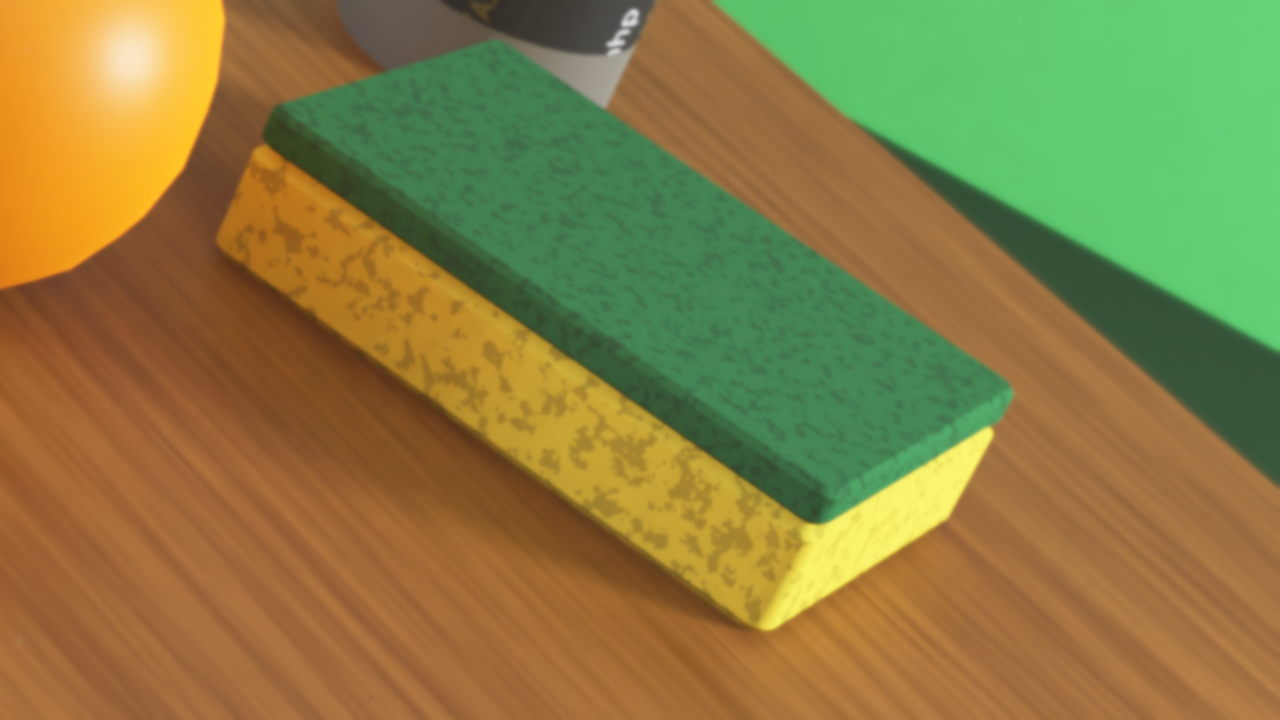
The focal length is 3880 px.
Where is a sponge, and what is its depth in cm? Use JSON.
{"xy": [614, 325], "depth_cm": 51.5}
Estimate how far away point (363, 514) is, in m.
0.50
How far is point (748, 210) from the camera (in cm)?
56.6
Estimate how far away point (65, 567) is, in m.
0.46
